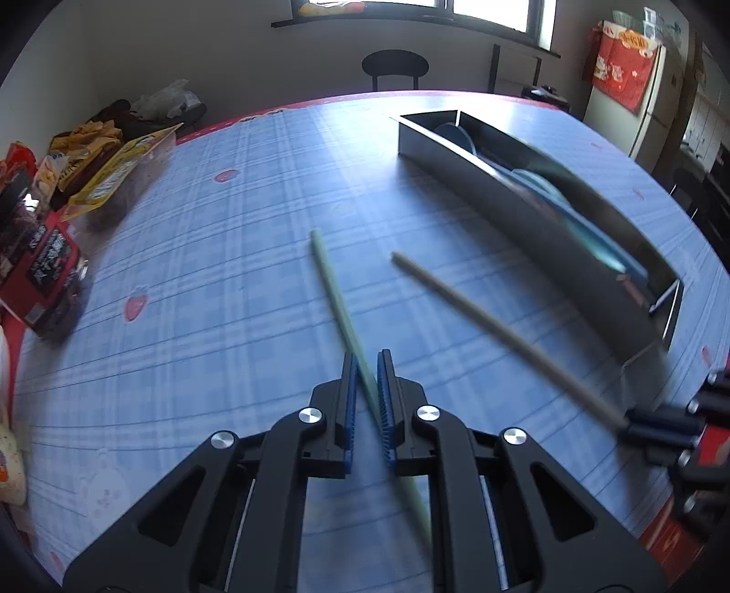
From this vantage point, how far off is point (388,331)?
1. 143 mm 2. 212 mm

1

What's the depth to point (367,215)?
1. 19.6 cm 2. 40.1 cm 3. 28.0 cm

1

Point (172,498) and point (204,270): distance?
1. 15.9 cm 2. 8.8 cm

1

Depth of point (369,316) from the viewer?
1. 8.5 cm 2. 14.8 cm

2

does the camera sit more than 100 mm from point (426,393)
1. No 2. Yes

2

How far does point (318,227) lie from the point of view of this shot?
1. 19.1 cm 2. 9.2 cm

1

